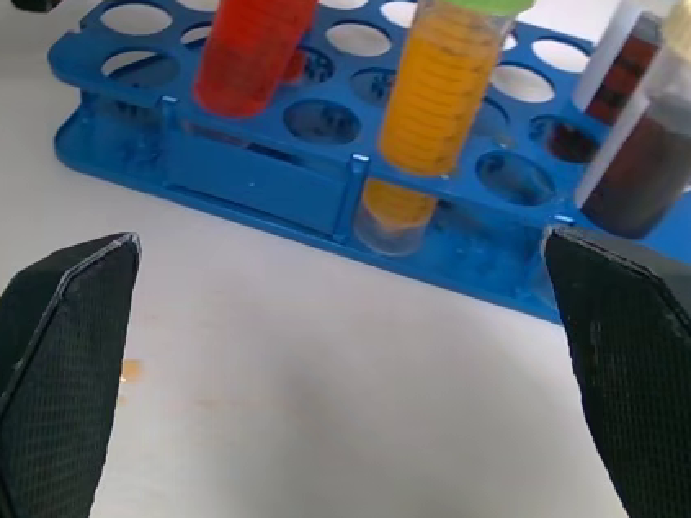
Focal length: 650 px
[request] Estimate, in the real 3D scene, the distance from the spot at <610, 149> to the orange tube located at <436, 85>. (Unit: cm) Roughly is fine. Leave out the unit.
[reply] 6
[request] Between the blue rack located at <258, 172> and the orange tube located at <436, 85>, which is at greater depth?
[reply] blue rack
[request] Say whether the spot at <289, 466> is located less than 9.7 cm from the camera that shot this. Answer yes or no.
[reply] No.
